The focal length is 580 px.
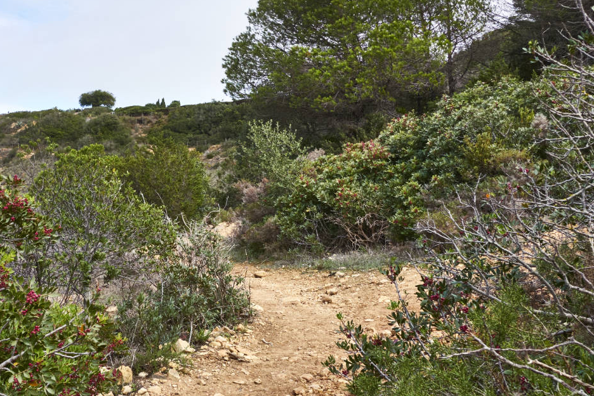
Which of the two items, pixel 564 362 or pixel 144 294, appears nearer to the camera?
pixel 564 362

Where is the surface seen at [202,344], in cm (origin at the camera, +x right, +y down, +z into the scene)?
(-107, 164, 635)

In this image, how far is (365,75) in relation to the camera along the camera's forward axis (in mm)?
21547

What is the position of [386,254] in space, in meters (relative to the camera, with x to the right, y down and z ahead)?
(1.45, 0.96, 10.22)

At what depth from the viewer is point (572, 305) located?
12.4ft

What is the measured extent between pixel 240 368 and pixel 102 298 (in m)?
2.16

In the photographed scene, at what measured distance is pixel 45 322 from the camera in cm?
346

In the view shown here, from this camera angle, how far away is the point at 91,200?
6.23 meters

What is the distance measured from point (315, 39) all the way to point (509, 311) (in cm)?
2146

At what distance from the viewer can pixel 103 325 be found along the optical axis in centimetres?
456

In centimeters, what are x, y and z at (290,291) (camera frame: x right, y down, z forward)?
(-13, 145, 901)

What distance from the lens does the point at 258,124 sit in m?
21.3

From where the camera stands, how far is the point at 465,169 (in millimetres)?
10978

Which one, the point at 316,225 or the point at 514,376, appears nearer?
the point at 514,376

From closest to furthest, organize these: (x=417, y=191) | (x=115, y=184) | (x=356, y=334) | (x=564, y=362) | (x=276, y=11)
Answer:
(x=564, y=362) < (x=356, y=334) < (x=115, y=184) < (x=417, y=191) < (x=276, y=11)

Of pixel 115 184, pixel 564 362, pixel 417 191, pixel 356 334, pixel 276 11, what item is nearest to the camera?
pixel 564 362

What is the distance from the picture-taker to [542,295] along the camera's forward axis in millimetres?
4275

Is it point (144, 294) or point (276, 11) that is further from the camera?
point (276, 11)

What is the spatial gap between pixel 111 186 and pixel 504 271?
4.07 metres

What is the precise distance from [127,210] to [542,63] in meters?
13.1

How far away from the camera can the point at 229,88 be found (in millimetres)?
24341

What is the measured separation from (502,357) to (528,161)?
7.69 metres

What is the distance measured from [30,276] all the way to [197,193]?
9.01 metres
